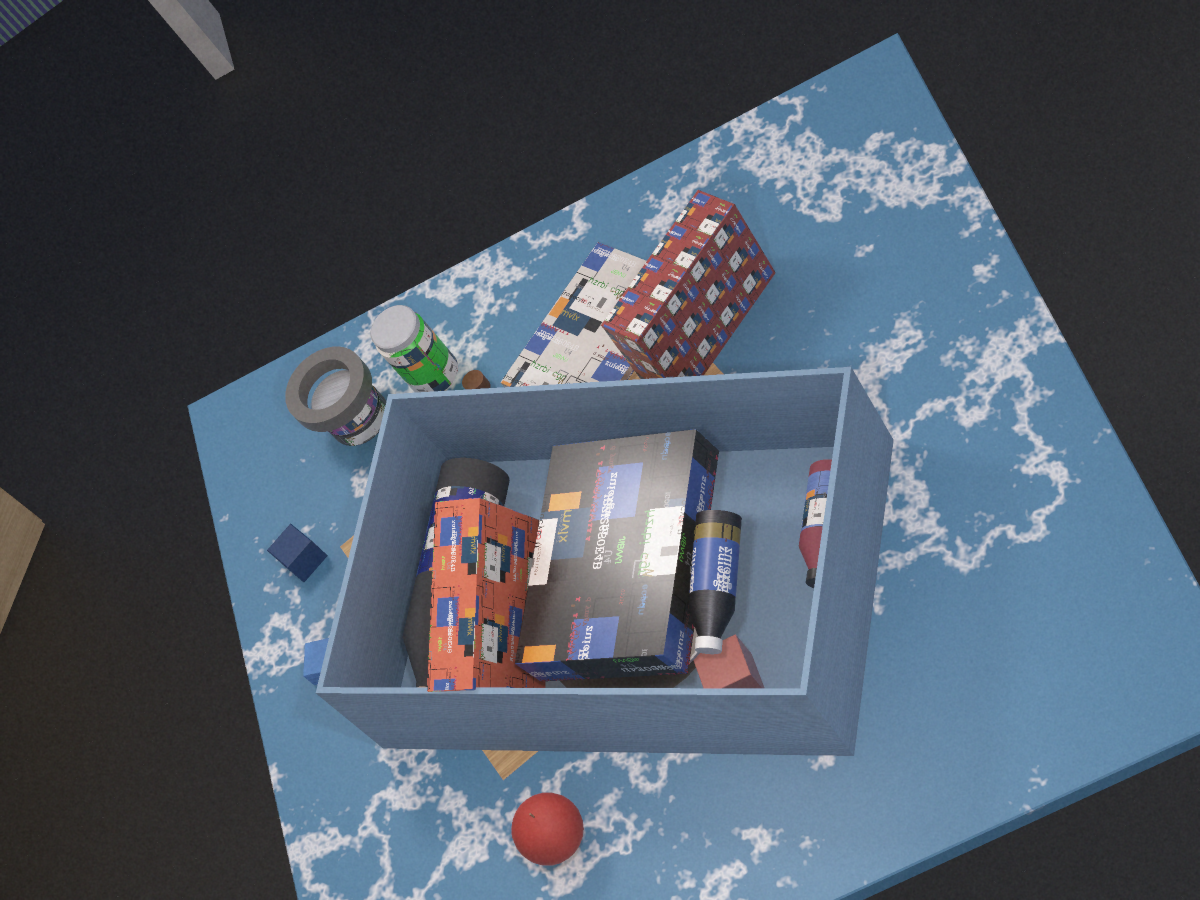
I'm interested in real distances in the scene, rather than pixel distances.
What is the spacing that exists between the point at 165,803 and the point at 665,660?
1771 mm

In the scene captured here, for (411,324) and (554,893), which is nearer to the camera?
(554,893)

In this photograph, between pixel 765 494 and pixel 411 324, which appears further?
pixel 411 324

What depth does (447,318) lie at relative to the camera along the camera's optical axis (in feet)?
10.032

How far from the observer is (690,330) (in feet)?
9.132

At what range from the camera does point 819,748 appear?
2.503 m

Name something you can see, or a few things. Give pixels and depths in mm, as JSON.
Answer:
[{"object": "box", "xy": [479, 595], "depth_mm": 2563}]

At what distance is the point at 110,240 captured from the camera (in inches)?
188.46

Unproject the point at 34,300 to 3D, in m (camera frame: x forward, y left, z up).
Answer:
(4.788, 1.195, 0.316)

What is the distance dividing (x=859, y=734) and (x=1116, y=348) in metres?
1.396

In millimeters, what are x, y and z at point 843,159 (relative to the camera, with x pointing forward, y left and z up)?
(2925, -314, 375)

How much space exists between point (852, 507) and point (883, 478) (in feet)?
0.401

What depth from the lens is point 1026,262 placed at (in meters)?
3.854

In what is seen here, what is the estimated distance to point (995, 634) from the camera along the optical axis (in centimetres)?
251.1

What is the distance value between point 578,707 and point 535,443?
43.8 centimetres

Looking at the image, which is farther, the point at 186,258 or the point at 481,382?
the point at 186,258

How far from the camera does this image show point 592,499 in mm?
2631

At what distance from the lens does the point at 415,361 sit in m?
2.927
